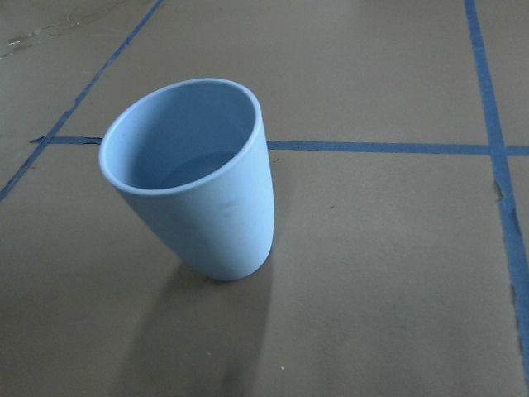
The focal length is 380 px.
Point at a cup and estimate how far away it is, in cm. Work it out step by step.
Position in the image: (184, 155)
Endpoints: (144, 97), (271, 239)
Apparent span = sqrt((271 - 144)^2 + (239 - 97)^2) = 191 px
True span ≈ 10.9 cm
Distance = focal length * true span / apparent span = 380 * 10.9 / 191 = 21.7 cm
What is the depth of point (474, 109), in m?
0.300
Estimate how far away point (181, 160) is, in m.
0.235
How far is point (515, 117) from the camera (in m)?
0.286
